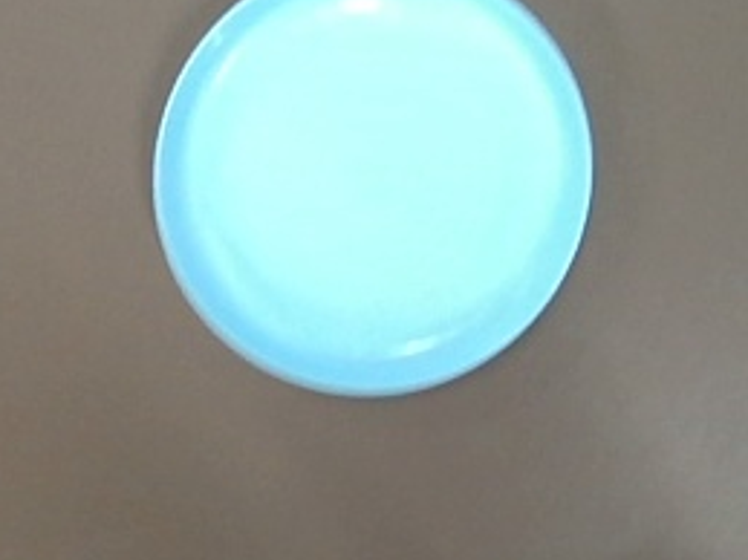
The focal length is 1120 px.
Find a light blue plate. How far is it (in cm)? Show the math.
Pixel: (374, 171)
Endpoints: (157, 173), (590, 173)
Span in pixels = 590 - 157 = 433 px
Actual span ~ 18.5 cm
Distance = focal length * actual span / span in pixels = 1120 * 18.5 / 433 = 47.9 cm
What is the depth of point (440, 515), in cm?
54.1
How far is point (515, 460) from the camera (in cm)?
52.9
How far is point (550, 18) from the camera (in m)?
0.47
